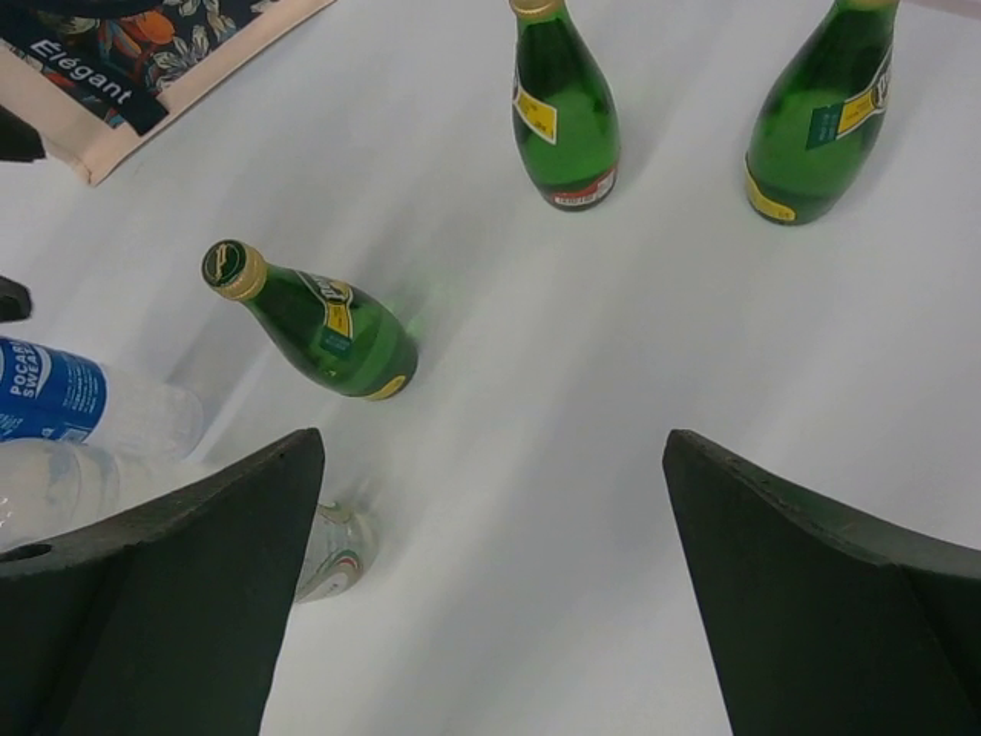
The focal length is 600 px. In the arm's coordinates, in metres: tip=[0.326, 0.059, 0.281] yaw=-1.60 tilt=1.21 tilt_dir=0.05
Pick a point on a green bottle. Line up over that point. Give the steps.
Green bottle: at (331, 330)
Where the gripper would land: (583, 516)
Error right in the picture: about -0.130 m
Error up in the picture: about 0.099 m
Picture right, in the arm's axes = (cos(yaw), sin(yaw)) = (cos(-1.60), sin(-1.60)) = (-0.029, -1.000)
Picture up, in the arm's axes = (-sin(yaw), cos(yaw)) = (1.000, -0.029)
Move = error right * picture right + error up * picture up = -0.130 * (-0.029, -1.000) + 0.099 * (1.000, -0.029) = (0.103, 0.127) m
Goal = tip + move = (0.326, 0.059) + (0.103, 0.127) = (0.429, 0.186) m
Distance to move = sqrt(0.103^2 + 0.127^2) = 0.164 m
Lined up before the move (within 0.02 m)? 0.164 >= 0.02, so no
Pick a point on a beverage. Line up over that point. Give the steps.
Beverage: at (567, 129)
Where the gripper would land: (583, 516)
Error right in the picture: about 0.012 m, ignoring height (the point only appears left of the landing spot because of the viewpoint)
Error up in the picture: about 0.218 m
Picture right, in the arm's axes = (cos(yaw), sin(yaw)) = (cos(-1.60), sin(-1.60)) = (-0.029, -1.000)
Picture up, in the arm's axes = (-sin(yaw), cos(yaw)) = (1.000, -0.029)
Move = error right * picture right + error up * picture up = 0.012 * (-0.029, -1.000) + 0.218 * (1.000, -0.029) = (0.218, -0.018) m
Goal = tip + move = (0.326, 0.059) + (0.218, -0.018) = (0.544, 0.041) m
Distance to move = sqrt(0.218^2 + (-0.018)^2) = 0.219 m
Lined up before the move (within 0.02 m)? 0.219 >= 0.02, so no
